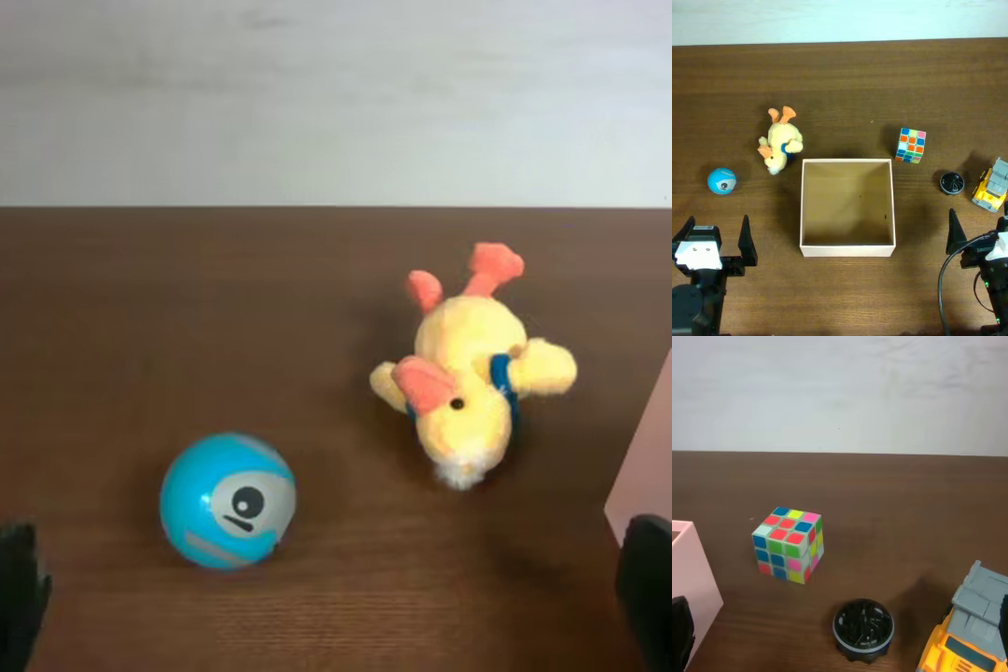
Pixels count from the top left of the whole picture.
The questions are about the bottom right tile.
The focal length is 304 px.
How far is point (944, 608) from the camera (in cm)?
29.4
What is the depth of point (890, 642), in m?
0.249
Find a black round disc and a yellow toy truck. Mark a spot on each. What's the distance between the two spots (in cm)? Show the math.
Black round disc: at (862, 626), depth ≈ 25.4 cm
Yellow toy truck: at (972, 631), depth ≈ 19.7 cm
Difference in the image plane ≈ 7.1 cm
Depth difference = 25.4 - 19.7 = 5.7 cm
Straight-line distance = sqrt(difference in the image plane^2 + depth difference^2) = sqrt(7.1^2 + 5.7^2) = 9.1 cm
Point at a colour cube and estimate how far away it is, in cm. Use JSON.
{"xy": [788, 543], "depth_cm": 30.1}
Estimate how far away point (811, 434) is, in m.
0.623
